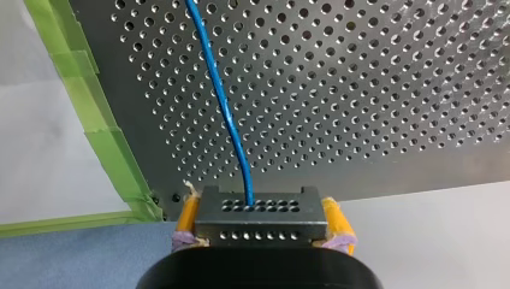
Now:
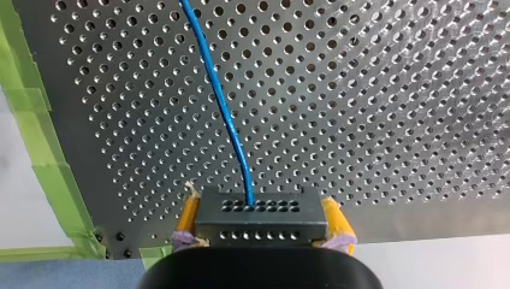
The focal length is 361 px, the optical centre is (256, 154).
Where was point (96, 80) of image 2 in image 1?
[142, 35]
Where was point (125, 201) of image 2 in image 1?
[179, 162]
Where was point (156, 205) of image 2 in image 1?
[210, 164]
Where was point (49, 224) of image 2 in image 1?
[106, 190]
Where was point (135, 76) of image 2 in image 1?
[181, 27]
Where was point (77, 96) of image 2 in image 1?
[124, 56]
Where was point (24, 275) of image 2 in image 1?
[84, 242]
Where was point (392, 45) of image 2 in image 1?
out of view
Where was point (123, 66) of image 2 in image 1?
[168, 18]
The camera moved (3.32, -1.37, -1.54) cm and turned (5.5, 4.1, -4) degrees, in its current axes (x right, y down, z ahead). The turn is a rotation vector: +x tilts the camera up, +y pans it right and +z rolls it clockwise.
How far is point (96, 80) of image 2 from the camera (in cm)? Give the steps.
In image 1: (142, 35)
Lens distortion: small
Without the rotation = (142, 35) rotated by (-5.5, -4.1, 4) degrees = (124, 62)
Disparity in x = 124 - 96 = 28 px
Pixels from centre = 124 - 256 = -132 px
Depth = (focal length * move right - pixels from centre * move ahead) / disparity = (361 * 3.32 - (-132) * (-1.54)) / 28 = (1198.52 - 203.28) / 28 = 995.24 / 28 = 35.5 cm
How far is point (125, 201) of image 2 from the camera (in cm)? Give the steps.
In image 1: (179, 162)
Lens distortion: small
Without the rotation = (179, 162) rotated by (-5.5, -4.1, 4) degrees = (149, 191)
Disparity in x = 149 - 125 = 24 px
Pixels from centre = 149 - 256 = -107 px
Depth = (focal length * move right - pixels from centre * move ahead) / disparity = (361 * 3.32 - (-107) * (-1.54)) / 24 = (1198.52 - 164.78) / 24 = 1033.74 / 24 = 43.1 cm
